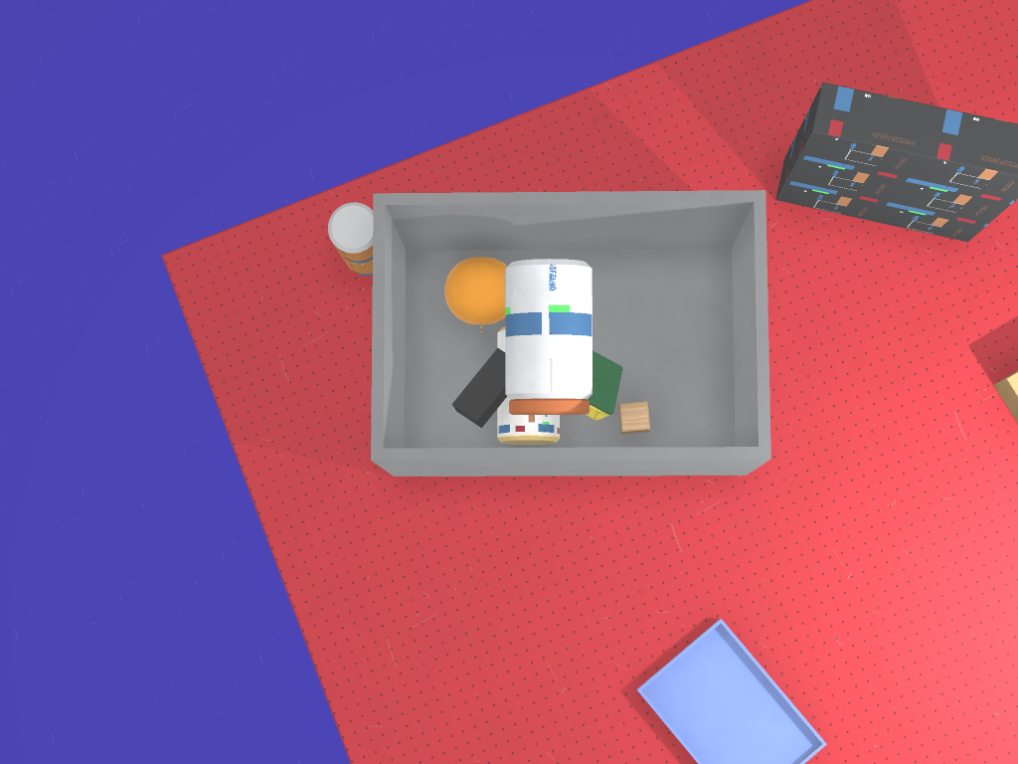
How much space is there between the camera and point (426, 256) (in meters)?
1.857

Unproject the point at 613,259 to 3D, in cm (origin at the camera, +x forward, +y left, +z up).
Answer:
(185.0, -11.5, 13.4)

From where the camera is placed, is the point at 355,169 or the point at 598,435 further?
the point at 355,169

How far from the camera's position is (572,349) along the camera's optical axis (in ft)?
5.413

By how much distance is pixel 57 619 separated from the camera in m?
2.732

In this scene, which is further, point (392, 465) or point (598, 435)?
point (598, 435)

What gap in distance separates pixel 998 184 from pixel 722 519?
45.9 cm

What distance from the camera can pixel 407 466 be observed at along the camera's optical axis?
168.4cm

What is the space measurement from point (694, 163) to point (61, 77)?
4.590ft

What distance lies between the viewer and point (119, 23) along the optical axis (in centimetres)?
285.5

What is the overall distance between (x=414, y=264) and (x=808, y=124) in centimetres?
46.6

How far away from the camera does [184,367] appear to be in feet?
9.111

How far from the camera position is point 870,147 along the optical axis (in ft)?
5.214

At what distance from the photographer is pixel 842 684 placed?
1788 mm

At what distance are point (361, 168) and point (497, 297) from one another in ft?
3.581

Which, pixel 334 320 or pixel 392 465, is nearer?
pixel 392 465

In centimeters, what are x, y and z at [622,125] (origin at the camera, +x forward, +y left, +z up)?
(187.1, -12.6, 28.3)
